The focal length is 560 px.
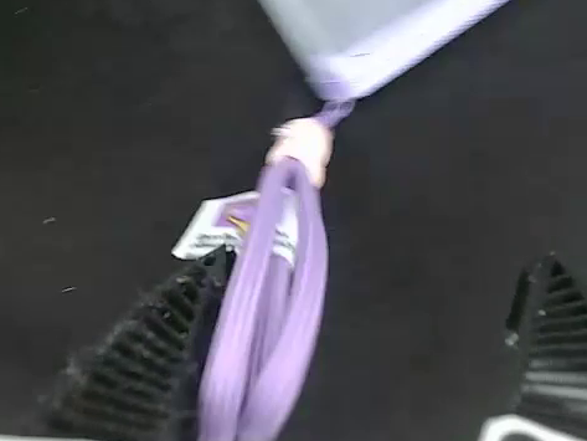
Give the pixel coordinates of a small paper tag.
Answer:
(241, 227)

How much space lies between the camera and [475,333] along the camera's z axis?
0.292m

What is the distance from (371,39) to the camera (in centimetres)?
22.4

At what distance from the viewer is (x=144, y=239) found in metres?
0.245

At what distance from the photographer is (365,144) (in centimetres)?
24.0

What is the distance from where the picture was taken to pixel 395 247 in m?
0.263

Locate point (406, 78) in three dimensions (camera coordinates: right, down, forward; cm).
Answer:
(4.7, -5.9, 23.2)

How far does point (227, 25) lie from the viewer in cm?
21.6

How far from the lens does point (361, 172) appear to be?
24.5cm

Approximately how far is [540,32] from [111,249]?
0.203 m

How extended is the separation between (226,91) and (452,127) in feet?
0.321

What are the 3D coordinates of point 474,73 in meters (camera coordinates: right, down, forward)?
(0.076, -0.061, 0.234)

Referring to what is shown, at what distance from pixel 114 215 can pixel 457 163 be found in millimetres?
151

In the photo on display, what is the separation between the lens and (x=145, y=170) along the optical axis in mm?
235

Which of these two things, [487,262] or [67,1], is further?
[487,262]

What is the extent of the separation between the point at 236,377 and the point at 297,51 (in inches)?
6.02
